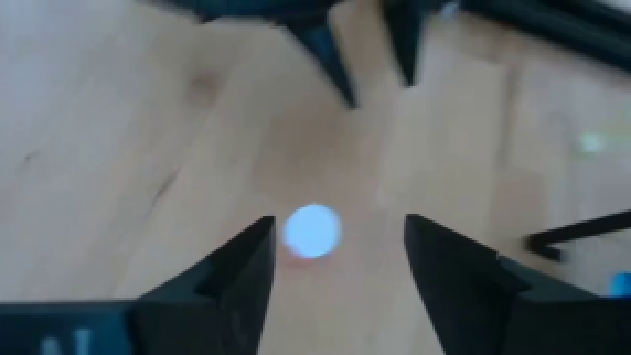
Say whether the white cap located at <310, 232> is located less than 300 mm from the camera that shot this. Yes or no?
Yes
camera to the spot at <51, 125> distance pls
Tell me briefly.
221 mm, roughly.
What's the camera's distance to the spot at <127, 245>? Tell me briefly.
The spot at <127, 245> sits about 200 mm away.
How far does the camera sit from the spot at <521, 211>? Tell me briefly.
Estimated at 259 mm.
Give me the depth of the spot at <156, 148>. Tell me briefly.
It's 227 mm away.
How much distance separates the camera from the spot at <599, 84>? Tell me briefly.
Depth: 336 mm.
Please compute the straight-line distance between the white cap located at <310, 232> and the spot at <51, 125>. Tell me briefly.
Around 203 mm, point to point.
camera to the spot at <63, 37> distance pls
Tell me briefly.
248 mm from the camera.
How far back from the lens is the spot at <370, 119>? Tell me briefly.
Maybe 268 mm.
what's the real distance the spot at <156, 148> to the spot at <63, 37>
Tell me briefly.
Roughly 125 mm.
